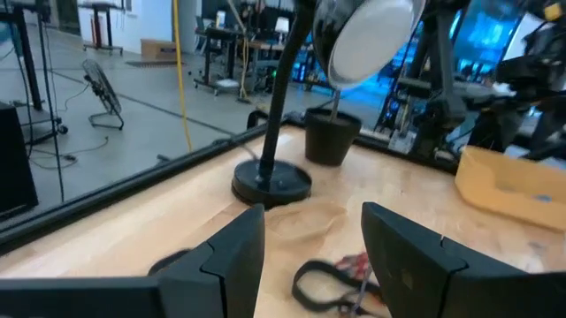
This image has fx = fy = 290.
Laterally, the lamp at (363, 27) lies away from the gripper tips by 63 mm to the right.
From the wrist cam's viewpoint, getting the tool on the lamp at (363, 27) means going up.
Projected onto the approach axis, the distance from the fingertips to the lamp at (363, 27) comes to 202 mm.
